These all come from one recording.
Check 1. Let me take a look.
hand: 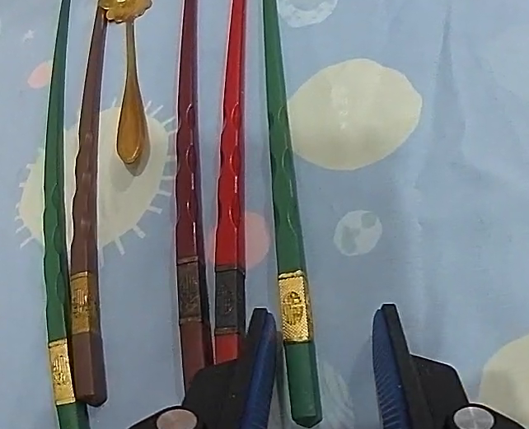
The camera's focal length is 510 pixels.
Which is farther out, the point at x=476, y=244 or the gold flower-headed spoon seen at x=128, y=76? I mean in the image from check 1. gold flower-headed spoon seen at x=128, y=76
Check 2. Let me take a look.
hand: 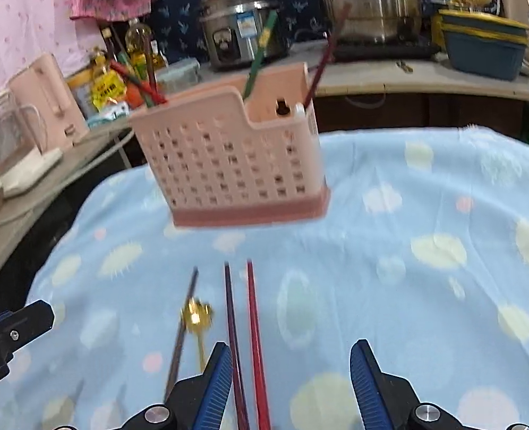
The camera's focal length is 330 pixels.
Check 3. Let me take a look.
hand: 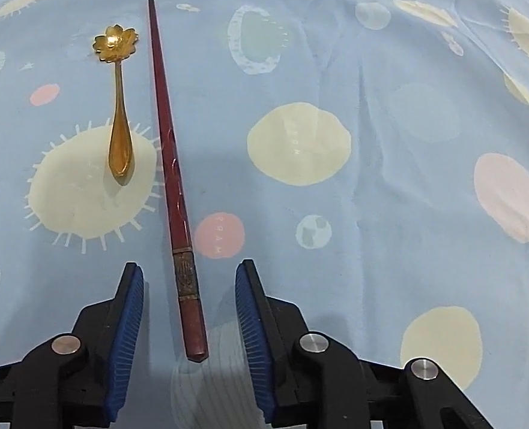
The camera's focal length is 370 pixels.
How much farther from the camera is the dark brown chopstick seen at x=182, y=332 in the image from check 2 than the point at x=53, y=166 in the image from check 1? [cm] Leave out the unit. 7.8
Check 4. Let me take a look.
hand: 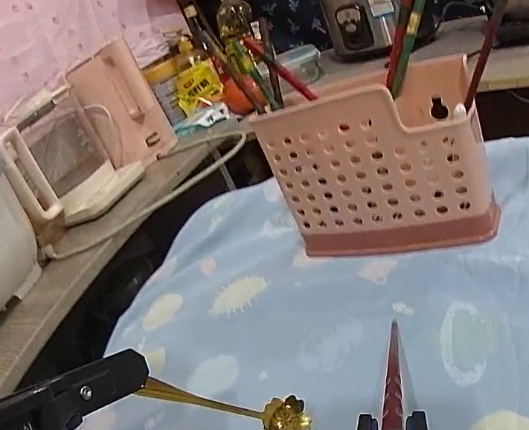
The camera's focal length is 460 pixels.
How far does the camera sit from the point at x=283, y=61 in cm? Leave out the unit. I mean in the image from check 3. 19.3
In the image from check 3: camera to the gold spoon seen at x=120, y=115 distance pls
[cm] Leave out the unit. 17.0
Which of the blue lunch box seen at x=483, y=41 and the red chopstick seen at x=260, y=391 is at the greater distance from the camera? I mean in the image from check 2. blue lunch box
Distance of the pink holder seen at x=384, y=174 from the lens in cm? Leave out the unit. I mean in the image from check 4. 36.4
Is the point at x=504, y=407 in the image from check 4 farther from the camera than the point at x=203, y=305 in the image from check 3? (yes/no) yes
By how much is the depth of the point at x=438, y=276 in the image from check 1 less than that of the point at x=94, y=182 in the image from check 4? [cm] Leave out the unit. 62.6
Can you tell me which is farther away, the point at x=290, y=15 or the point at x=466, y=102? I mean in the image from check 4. point at x=290, y=15
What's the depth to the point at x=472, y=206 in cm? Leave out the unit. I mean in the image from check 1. 13.7
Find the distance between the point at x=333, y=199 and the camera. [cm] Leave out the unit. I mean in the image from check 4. 40.1
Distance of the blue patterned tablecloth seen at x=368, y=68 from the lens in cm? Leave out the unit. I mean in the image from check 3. 19.1
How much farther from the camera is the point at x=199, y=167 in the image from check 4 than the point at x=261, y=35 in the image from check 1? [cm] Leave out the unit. 63.0
